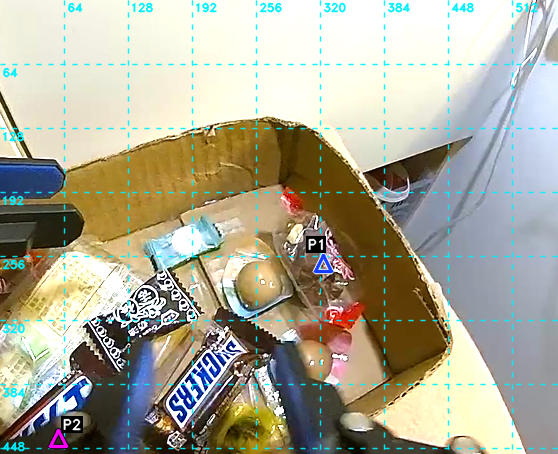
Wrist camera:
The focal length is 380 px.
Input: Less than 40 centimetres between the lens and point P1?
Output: yes
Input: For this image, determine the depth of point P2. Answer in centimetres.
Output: 5.7
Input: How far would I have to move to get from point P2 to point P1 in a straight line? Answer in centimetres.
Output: 15.3
